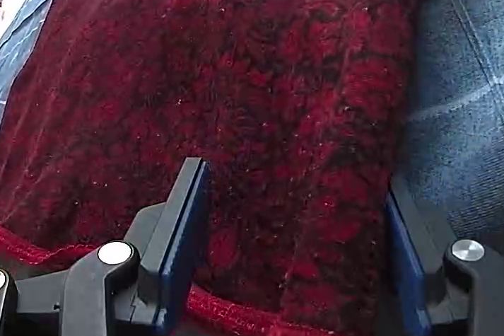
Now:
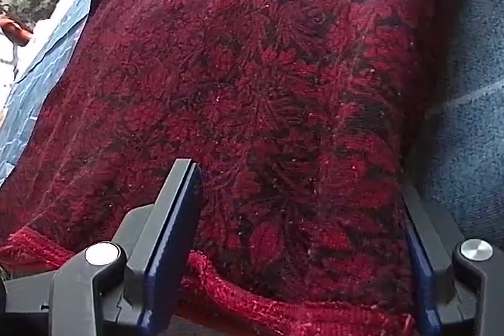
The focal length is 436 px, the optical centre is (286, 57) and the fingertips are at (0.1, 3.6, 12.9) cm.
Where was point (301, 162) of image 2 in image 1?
[255, 171]
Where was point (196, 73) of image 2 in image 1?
[155, 72]
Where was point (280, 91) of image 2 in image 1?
[236, 100]
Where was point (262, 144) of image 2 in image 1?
[220, 152]
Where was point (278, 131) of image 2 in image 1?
[234, 139]
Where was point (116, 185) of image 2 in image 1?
[81, 183]
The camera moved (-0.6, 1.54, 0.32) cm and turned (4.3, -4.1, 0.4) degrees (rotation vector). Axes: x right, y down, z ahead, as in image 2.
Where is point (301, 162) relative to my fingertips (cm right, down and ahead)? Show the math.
Match in image 1: (255, 171)
Lens distortion: small
Without the rotation = (255, 171) rotated by (-4.3, 4.1, -0.4) degrees = (287, 207)
Parallax in y = 207 - 162 = 45 px
Pixels from centre = 207 - 57 = 150 px
Depth = (focal length * move down - pixels from centre * move ahead) / parallax = (436 * 1.54 - 150 * 0.32) / 45 = (671.44 - 48) / 45 = 623.44 / 45 = 13.9 cm
Right of the camera = (x - centre x) * depth / focal length = (301 - 286) * 13.9 / 436 = 0.5 cm
Down from the camera = (y - centre y) * depth / focal length = (162 - 57) * 13.9 / 436 = 3.3 cm
Offset = (right, down, depth) - fingertips = (0.5, 3.3, 13.9) - (0.1, 3.6, 12.9) = (0.4, -0.3, 1.0) cm
Would closing now pinch that exact spot? maybe
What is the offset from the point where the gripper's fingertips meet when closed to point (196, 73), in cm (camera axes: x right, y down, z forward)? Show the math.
Match in image 1: (155, 72)
Lens distortion: small
Without the rotation = (155, 72) rotated by (-4.3, 4.1, -0.4) degrees = (188, 105)
Parallax in y = 105 - 73 = 32 px
Pixels from centre = 105 - 57 = 48 px
Depth = (focal length * move down - pixels from centre * move ahead) / parallax = (436 * 1.54 - 48 * 0.32) / 32 = (671.44 - 15.36) / 32 = 656.08 / 32 = 20.5 cm
Right of the camera = (x - centre x) * depth / focal length = (196 - 286) * 20.5 / 436 = -4.2 cm
Down from the camera = (y - centre y) * depth / focal length = (73 - 57) * 20.5 / 436 = 0.8 cm
Offset = (right, down, depth) - fingertips = (-4.2, 0.8, 20.5) - (0.1, 3.6, 12.9) = (-4.3, -2.8, 7.6) cm
Would closing now pinch that exact spot? no
